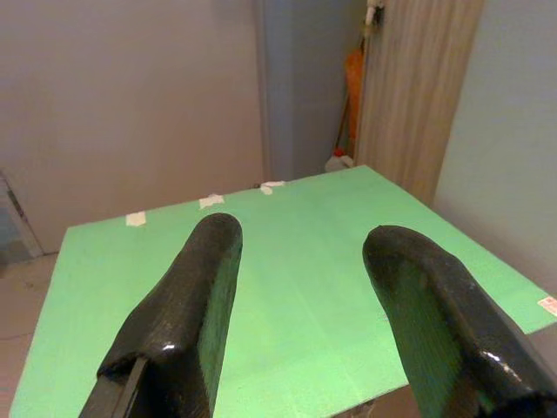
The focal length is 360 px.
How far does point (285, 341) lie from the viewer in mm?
399

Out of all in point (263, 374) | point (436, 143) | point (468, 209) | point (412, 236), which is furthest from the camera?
point (436, 143)

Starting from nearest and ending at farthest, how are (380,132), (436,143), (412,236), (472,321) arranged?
(472,321) < (412,236) < (436,143) < (380,132)

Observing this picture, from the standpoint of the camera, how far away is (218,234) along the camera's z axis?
87mm

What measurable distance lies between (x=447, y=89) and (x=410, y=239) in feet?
2.475

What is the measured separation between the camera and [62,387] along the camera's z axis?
0.367 meters

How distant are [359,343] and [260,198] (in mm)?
344

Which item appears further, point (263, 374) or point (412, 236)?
point (263, 374)

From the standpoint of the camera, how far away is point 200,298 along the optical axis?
0.064m

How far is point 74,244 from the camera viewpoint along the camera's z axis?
57.4 centimetres

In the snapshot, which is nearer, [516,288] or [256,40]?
[516,288]

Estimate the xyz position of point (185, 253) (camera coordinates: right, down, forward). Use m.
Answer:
(-0.021, 0.010, 0.078)

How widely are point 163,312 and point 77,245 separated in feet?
1.965

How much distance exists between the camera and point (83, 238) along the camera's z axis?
586 mm

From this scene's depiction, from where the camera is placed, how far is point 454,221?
0.598 m

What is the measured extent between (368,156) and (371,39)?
309 mm

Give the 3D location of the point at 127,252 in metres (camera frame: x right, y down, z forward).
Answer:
(-0.240, 0.064, 0.549)

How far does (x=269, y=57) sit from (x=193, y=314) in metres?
1.163

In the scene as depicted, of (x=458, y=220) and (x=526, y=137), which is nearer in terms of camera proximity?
(x=526, y=137)

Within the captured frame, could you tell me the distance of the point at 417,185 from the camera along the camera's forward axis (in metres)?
0.870

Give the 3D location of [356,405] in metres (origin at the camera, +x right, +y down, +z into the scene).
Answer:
(0.070, 0.185, 0.336)

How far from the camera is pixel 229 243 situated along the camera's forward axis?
0.283 ft

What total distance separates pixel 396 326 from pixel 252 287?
39.5 cm
